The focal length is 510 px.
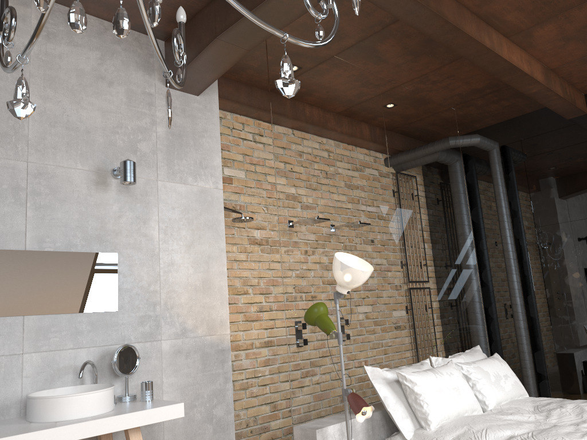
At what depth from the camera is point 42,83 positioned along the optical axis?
3.23 metres

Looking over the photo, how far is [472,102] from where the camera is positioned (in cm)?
561

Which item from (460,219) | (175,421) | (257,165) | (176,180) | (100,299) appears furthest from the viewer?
(460,219)

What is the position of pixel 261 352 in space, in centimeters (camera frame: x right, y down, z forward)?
(-29, 119, 456)

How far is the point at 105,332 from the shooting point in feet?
10.5

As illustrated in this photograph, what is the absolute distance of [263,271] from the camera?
4.75m

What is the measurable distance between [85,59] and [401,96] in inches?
115

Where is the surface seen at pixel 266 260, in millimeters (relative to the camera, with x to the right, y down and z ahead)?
(-252, 382, 4802)

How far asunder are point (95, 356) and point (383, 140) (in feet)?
9.80

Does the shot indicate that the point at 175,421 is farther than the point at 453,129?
No

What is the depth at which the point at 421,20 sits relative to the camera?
3520 millimetres

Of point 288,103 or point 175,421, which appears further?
point 288,103

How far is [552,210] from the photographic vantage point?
576cm

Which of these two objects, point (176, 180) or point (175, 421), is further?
point (176, 180)

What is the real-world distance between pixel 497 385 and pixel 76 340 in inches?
122

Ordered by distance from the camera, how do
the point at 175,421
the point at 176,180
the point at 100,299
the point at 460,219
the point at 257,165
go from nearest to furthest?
the point at 100,299 < the point at 175,421 < the point at 176,180 < the point at 257,165 < the point at 460,219

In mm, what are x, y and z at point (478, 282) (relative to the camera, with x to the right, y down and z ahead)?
(1956, 664, 5379)

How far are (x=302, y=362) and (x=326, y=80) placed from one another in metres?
2.27

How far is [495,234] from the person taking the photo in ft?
20.4

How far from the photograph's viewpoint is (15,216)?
9.75 feet

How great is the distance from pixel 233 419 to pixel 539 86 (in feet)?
13.1

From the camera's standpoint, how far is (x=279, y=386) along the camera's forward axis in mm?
4624

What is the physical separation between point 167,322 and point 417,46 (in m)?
3.01
